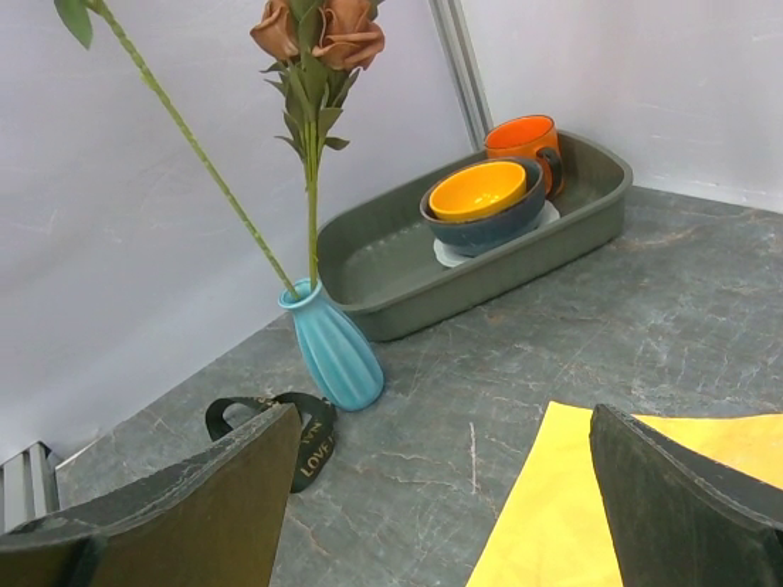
Query: What is the camera-frame offset (left/right, up/down, forward/back) of the cup at x=531, y=135 relative to the vase at x=338, y=355? (Unit: cm)
Result: right by 19.4, up by 26.3, forward by 20.2
Query: Judging by depth from the camera, is the rust rose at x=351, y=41 farther or closer than the bowl at x=480, y=190?
Result: closer
Query: In the camera view, which way is the bowl at x=480, y=190 from the vase: left or right?
Result: right
Query: To get the rust rose to the bowl at x=480, y=190, which way does it have to go in the frame: down or up?
Result: down
Query: Direction check: does moving the rust rose to the cup mean going left or right in the image?
Result: right
Query: Is the vase wider than 3 centimetres in width? Return a boolean.
Result: True
